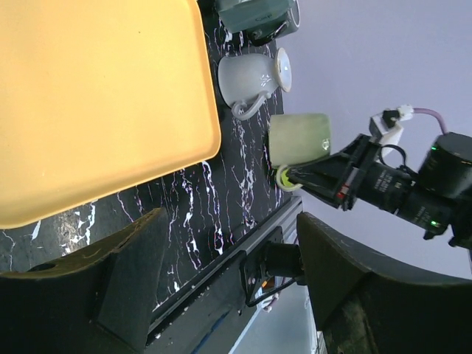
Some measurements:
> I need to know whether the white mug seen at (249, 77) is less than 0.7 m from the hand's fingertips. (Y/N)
Y
